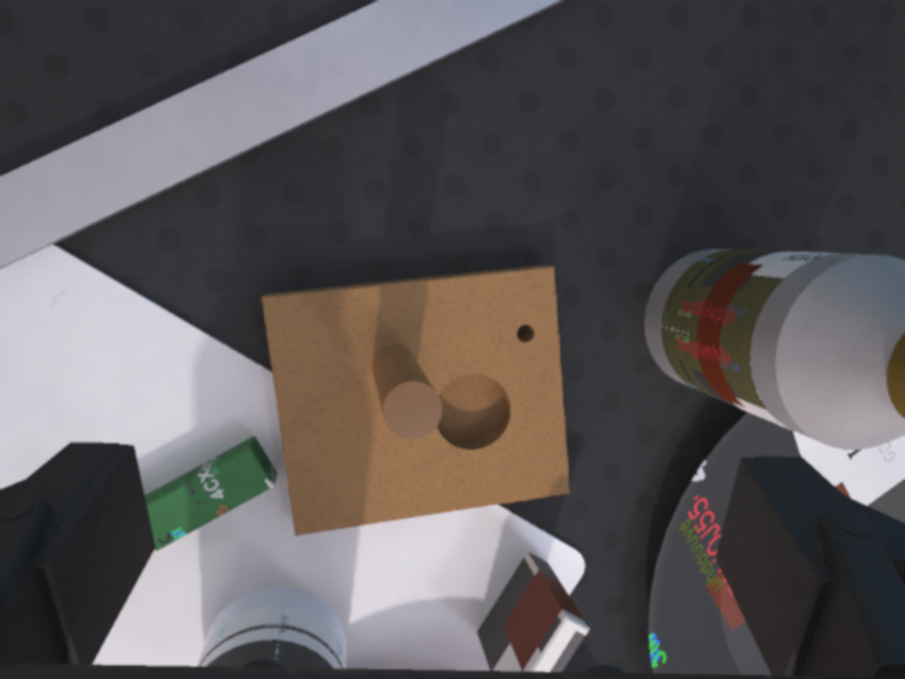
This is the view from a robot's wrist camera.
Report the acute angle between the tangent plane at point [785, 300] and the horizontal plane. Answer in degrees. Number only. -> 90
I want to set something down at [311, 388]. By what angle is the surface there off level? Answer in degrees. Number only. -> 0
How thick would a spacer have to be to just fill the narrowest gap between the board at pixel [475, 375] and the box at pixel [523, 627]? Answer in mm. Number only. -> 27
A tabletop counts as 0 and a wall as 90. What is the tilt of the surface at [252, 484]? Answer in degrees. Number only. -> 0
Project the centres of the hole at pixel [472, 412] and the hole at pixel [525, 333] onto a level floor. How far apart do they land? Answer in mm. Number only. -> 35
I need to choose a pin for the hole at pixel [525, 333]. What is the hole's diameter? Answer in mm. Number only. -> 7
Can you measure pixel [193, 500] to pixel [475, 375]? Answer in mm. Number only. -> 112
